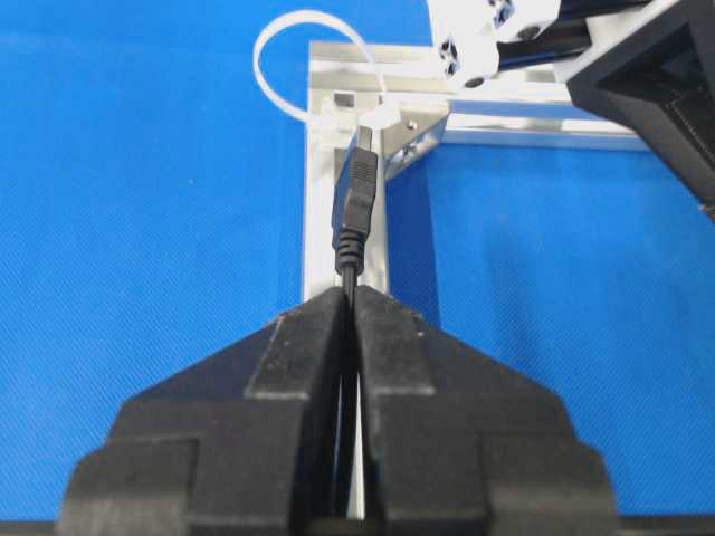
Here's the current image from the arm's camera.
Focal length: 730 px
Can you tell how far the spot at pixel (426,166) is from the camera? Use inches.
12.2 in
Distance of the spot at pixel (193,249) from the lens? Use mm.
281 mm
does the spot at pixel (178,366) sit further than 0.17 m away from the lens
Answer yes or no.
yes
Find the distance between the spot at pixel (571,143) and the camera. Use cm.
31.7 cm
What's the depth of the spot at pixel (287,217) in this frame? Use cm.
29.2 cm
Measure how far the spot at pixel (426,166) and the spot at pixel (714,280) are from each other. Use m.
0.126 m
